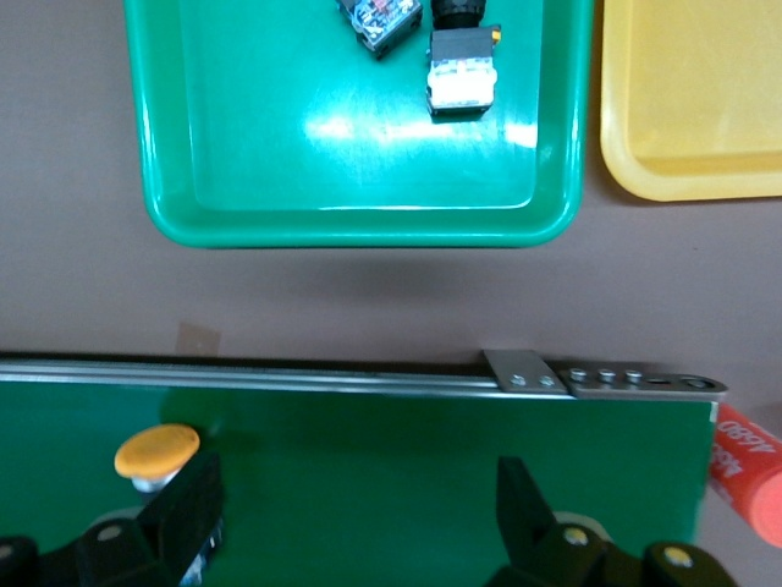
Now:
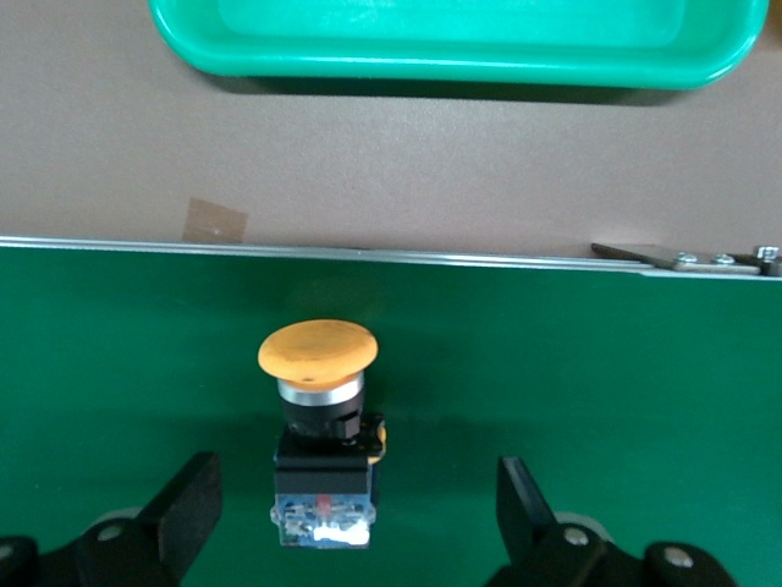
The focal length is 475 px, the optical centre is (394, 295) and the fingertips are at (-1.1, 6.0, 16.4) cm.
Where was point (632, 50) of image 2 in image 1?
[497, 213]
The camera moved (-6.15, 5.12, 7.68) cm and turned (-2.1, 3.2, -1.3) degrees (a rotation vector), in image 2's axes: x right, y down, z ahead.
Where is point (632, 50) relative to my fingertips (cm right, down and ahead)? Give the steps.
In image 1: (497, 213)
Lens distortion: small
Without the rotation = (497, 213) rotated by (2.1, -3.2, 1.3) degrees = (472, 198)
Shift in x = 472 − 632 = -160 px
Pixels from centre = 472 − 394 = 78 px
Depth = (focal length × move right − pixels from centre × move ahead) ÷ shift = (475 × (-6.15) − 78 × 7.68) ÷ (-160) = (-2921.25 − 599.04) ÷ (-160) = -3520.29 ÷ (-160) = 22.0 cm
Right of the camera ≈ 11.2 cm
Down from the camera ≈ -11.5 cm
Offset = (right, down, depth) − fingertips = (11.2, -11.5, 22.0) − (-1.1, 6.0, 16.4) = (12.3, -17.5, 5.6) cm
Between the fingers? no
